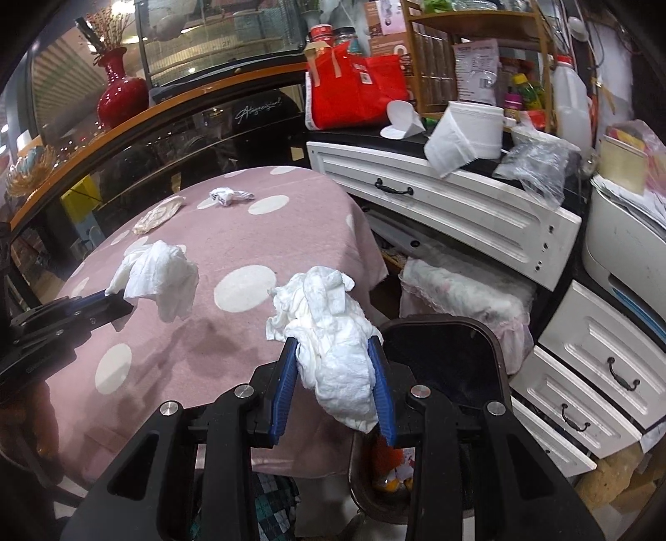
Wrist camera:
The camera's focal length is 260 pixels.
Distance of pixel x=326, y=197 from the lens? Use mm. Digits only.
379
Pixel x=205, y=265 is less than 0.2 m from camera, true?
No
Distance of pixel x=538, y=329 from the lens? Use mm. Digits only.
395
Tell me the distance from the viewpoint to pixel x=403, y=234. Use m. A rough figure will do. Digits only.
0.76
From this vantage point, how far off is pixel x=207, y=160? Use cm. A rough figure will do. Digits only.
119
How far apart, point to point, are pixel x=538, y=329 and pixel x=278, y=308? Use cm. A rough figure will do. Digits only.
52
